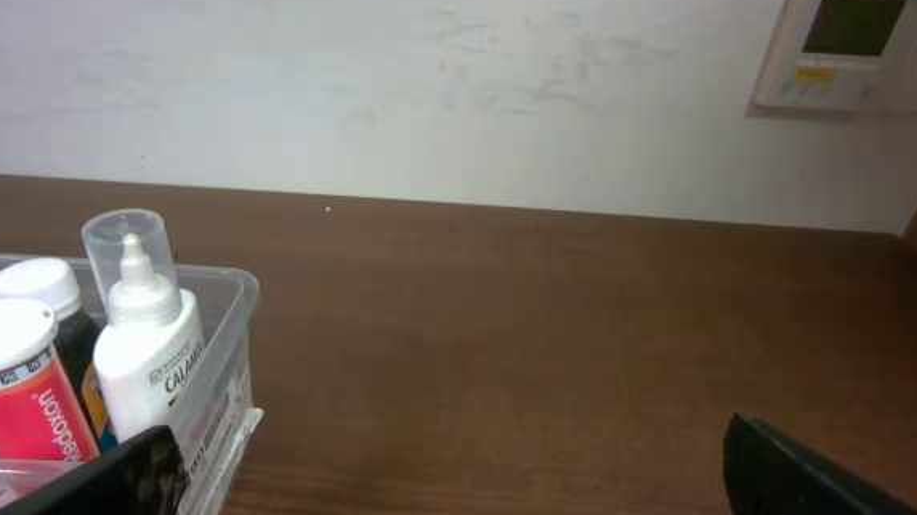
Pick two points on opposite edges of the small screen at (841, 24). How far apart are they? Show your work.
Real span ≈ 7.9 cm
Edges: (813, 23), (893, 27)
Apparent span = √((893 - 813)² + (27 - 23)²) = 80 px
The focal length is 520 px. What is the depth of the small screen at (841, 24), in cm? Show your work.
Distance from the camera = focal length × real span / apparent span = 520 × 7.9 / 80 = 51.4 cm
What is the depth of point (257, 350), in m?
0.37
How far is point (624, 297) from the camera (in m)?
0.47
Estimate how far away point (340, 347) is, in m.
0.38
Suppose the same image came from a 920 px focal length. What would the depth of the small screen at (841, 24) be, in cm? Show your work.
Distance from the camera = focal length × real span / apparent span = 920 × 7.9 / 80 = 90.8 cm
